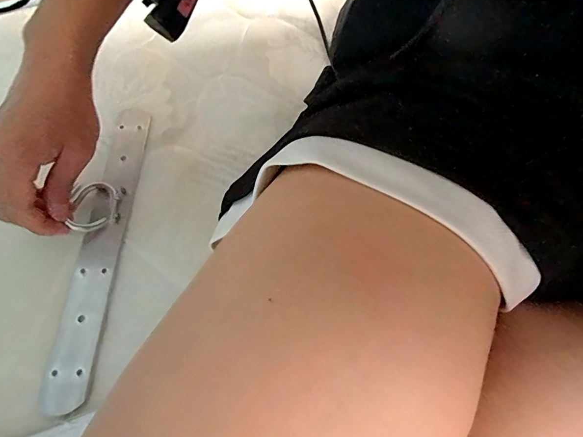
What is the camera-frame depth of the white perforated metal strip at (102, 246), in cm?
32.1
